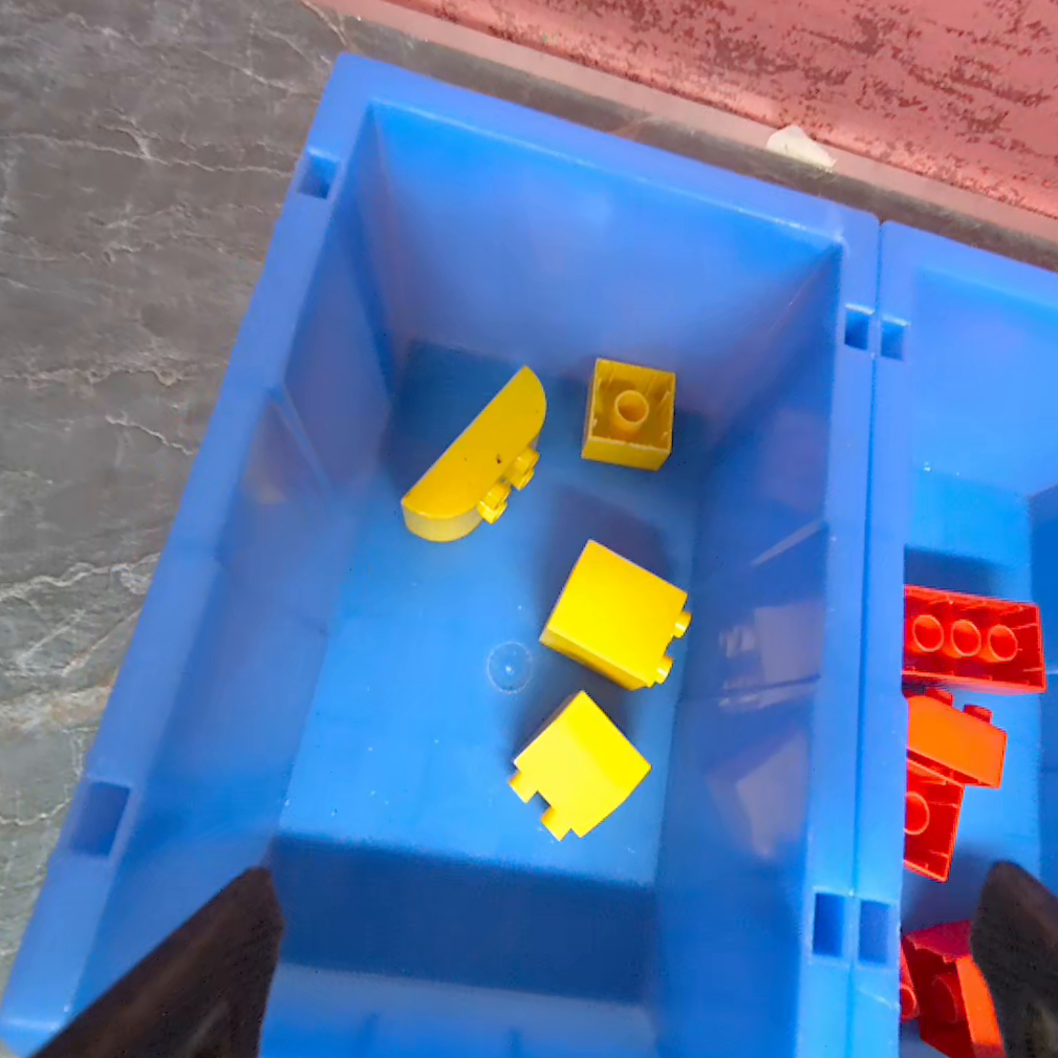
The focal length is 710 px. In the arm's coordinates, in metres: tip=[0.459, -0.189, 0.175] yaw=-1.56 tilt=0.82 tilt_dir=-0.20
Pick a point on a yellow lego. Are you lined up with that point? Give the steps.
Yellow lego: at (582, 763)
Spot straight below the gripper: (521, 823)
Error right in the image ≈ 0.016 m
Error up in the image ≈ 0.018 m
Image right, in the arm's axes = (cos(yaw), sin(yaw)) = (cos(-1.56), sin(-1.56)) = (0.011, -1.000)
Image up, in the arm's axes = (-sin(yaw), cos(yaw)) = (1.000, 0.011)
Move = error right × image right + error up × image up = 0.016 × (0.011, -1.000) + 0.018 × (1.000, 0.011) = (0.018, -0.016) m
Goal = tip + move = (0.459, -0.189) + (0.018, -0.016) = (0.477, -0.205) m
Length of the move = √(0.018² + (-0.016)²) = 0.024 m
Lined up (within 0.02 m)? 0.024 ≥ 0.02, so no
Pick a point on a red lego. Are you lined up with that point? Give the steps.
Red lego: at (973, 637)
Spot straight below the gripper: (521, 823)
Error right in the image ≈ 0.169 m
Error up in the image ≈ 0.059 m
Image right, in the arm's axes = (cos(yaw), sin(yaw)) = (cos(-1.56), sin(-1.56)) = (0.011, -1.000)
Image up, in the arm's axes = (-sin(yaw), cos(yaw)) = (1.000, 0.011)
Move = error right × image right + error up × image up = 0.169 × (0.011, -1.000) + 0.059 × (1.000, 0.011) = (0.061, -0.168) m
Goal = tip + move = (0.459, -0.189) + (0.061, -0.168) = (0.520, -0.357) m
Length of the move = √(0.061² + (-0.168)²) = 0.179 m
Lined up (within 0.02 m)? 0.179 ≥ 0.02, so no
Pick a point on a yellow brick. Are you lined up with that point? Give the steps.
Yellow brick: at (617, 624)
Spot straight below the gripper: (521, 823)
Error right in the image ≈ 0.027 m
Error up in the image ≈ 0.059 m
Image right, in the arm's axes = (cos(yaw), sin(yaw)) = (cos(-1.56), sin(-1.56)) = (0.011, -1.000)
Image up, in the arm's axes = (-sin(yaw), cos(yaw)) = (1.000, 0.011)
Move = error right × image right + error up × image up = 0.027 × (0.011, -1.000) + 0.059 × (1.000, 0.011) = (0.059, -0.026) m
Goal = tip + move = (0.459, -0.189) + (0.059, -0.026) = (0.518, -0.215) m
Length of the move = √(0.059² + (-0.026)²) = 0.064 m
Lined up (within 0.02 m)? 0.064 ≥ 0.02, so no
